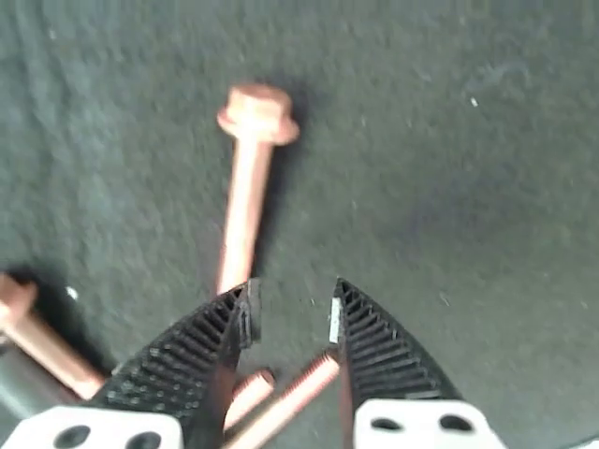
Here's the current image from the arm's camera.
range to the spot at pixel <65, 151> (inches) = 5
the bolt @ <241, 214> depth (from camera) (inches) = 5
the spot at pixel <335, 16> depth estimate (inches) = 4
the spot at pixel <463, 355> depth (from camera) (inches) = 7
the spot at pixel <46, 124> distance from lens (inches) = 4
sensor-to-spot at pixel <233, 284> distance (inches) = 6
